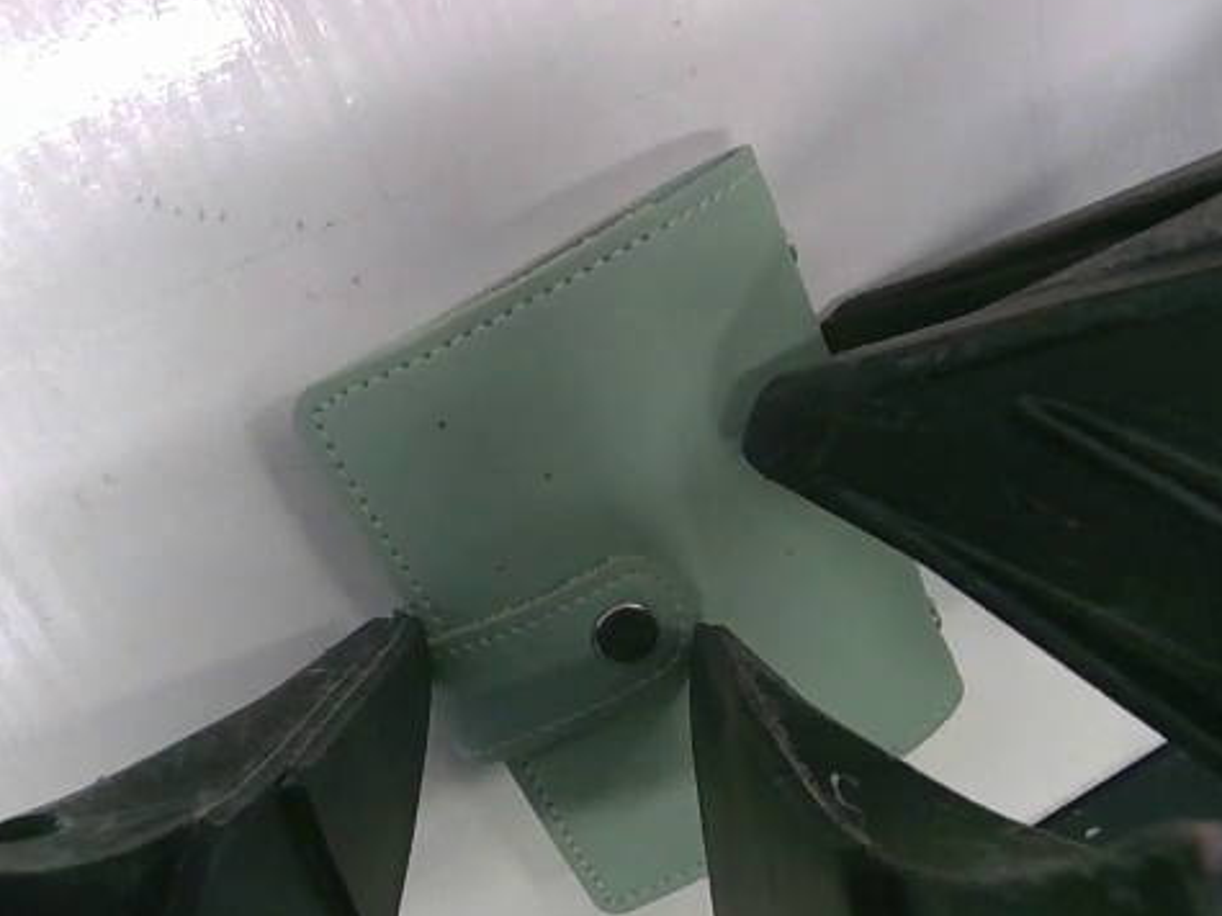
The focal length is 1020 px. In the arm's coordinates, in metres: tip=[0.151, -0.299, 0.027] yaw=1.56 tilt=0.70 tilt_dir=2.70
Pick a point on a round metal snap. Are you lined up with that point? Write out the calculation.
Round metal snap: pixel (629, 631)
Where the gripper would land, going straight down: (531, 622)
Offset right in the image ≈ 0.014 m
Offset up in the image ≈ -0.002 m
Image right, in the arm's axes = (cos(yaw), sin(yaw)) = (cos(1.56), sin(1.56)) = (0.011, 1.000)
Image up, in the arm's axes = (-sin(yaw), cos(yaw)) = (-1.000, 0.011)
Move = offset right · image right + offset up · image up = 0.014 · (0.011, 1.000) + (-0.002) · (-1.000, 0.011) = (0.002, 0.014) m
New position = tip + move = (0.151, -0.299) + (0.002, 0.014) = (0.153, -0.285) m
Distance to move = √(0.002² + 0.014²) = 0.014 m
Lined up (within 0.02 m)? 0.014 < 0.02, so yes
